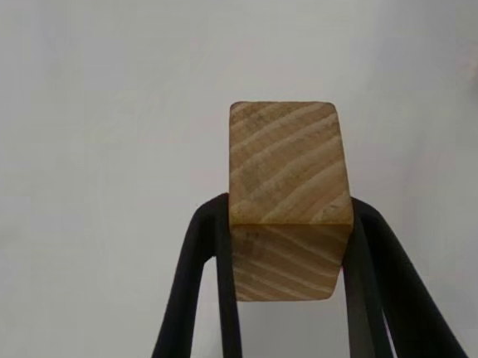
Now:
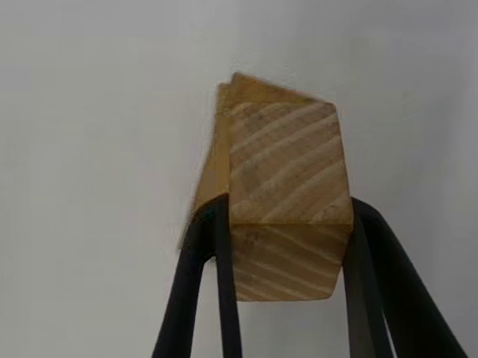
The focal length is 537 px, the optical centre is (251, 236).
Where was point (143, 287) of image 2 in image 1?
[432, 84]
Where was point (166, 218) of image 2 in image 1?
[473, 37]
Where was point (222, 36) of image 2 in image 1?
out of view
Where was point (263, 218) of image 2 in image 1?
moved
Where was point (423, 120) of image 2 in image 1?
out of view
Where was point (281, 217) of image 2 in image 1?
moved
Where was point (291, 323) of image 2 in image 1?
out of view
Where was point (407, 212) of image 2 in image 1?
out of view
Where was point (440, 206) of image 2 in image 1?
out of view
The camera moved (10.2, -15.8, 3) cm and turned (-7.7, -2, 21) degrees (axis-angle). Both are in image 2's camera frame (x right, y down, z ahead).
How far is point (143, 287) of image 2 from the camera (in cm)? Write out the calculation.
In image 1: (432, 84)
Lens distortion: small
With the camera's turn undone = (432, 84) rotated by (7.7, 2, -21) degrees = (379, -62)
Disparity in y = -62 - 287 = -349 px
Pixels from centre = -62 - 236 = -298 px
Depth = (focal length * move down - pixels from centre * move ahead) / disparity = (537 * (-15.8) - (-298) * 3) / (-349) = (-8484.6 - (-894)) / (-349) = -7590.6 / (-349) = 21.7 cm
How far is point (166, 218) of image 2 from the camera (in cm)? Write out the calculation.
In image 1: (473, 37)
Lens distortion: small
With the camera's turn undone = (473, 37) rotated by (7.7, 2, -21) degrees = (404, -130)
Disparity in y = -130 - 218 = -348 px
Pixels from centre = -130 - 236 = -366 px
Depth = (focal length * move down - pixels from centre * move ahead) / disparity = (537 * (-15.8) - (-366) * 3) / (-348) = (-8484.6 - (-1098)) / (-348) = -7386.6 / (-348) = 21.2 cm
